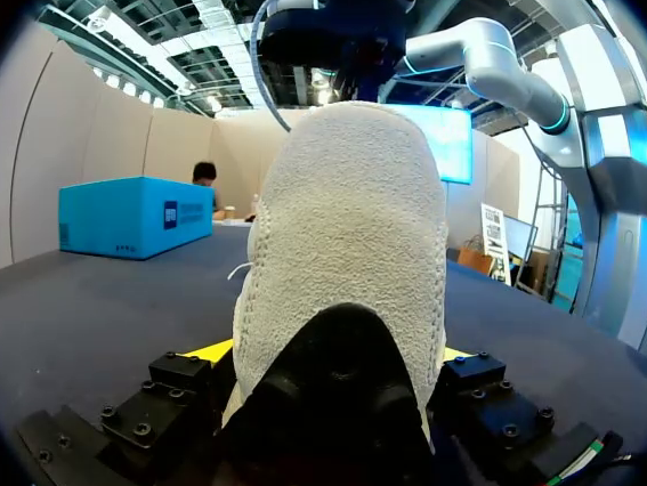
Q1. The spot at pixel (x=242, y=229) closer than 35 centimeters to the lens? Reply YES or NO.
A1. NO

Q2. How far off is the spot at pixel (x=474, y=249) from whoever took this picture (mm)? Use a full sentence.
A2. The distance between the lens and the spot at pixel (x=474, y=249) is 1610 millimeters.

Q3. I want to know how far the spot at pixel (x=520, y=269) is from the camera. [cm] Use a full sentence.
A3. The distance from the camera to the spot at pixel (x=520, y=269) is 168.2 centimeters.

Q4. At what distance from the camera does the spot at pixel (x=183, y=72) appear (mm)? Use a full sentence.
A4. Relative to the camera, the spot at pixel (x=183, y=72) sits at a depth of 3504 millimeters.

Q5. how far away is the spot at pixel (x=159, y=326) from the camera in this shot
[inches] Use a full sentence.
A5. From the viewpoint of this photo, the spot at pixel (x=159, y=326) is 6.0 inches away.

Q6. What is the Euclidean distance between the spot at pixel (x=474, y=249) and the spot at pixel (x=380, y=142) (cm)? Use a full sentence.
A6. The direct distance between the spot at pixel (x=474, y=249) and the spot at pixel (x=380, y=142) works out to 192.4 centimeters.

